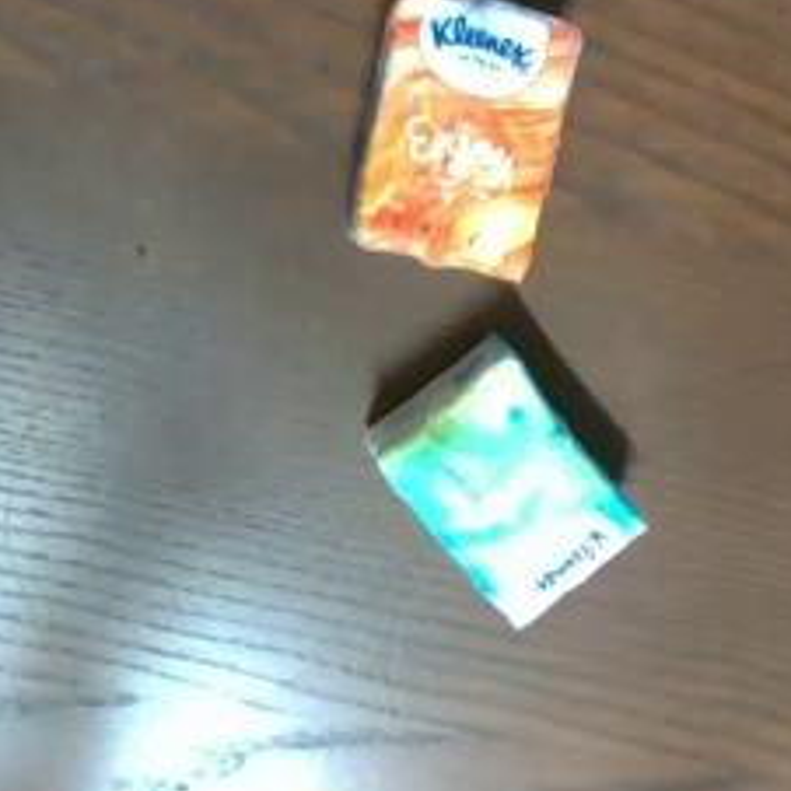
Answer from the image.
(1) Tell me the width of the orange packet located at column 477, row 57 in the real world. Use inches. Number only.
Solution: 2.0
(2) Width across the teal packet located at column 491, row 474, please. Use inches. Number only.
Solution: 2.0
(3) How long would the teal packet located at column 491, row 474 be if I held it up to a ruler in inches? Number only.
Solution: 3.0
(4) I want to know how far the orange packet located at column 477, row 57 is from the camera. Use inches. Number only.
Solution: 12.2
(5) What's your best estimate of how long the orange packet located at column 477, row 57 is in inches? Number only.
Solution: 2.9
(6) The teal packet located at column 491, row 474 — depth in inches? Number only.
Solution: 13.1
